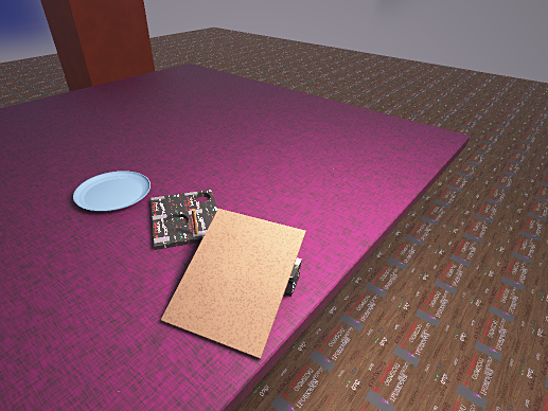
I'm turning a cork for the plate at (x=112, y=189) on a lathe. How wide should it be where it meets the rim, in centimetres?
12.8cm

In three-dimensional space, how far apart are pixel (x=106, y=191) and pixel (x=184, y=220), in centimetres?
17.9cm

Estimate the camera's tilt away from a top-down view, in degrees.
55°

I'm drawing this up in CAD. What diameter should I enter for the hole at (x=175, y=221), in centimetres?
3.9cm

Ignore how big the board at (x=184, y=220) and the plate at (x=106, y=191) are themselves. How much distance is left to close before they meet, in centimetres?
1.1cm

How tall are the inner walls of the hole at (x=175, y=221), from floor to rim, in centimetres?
0.7cm

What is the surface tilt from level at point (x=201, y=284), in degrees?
20°

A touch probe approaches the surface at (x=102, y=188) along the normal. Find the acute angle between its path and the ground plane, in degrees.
89°

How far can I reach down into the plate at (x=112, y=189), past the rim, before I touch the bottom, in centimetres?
0.8cm

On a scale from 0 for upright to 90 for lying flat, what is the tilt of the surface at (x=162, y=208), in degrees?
90°

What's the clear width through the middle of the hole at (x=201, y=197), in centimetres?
3.0cm

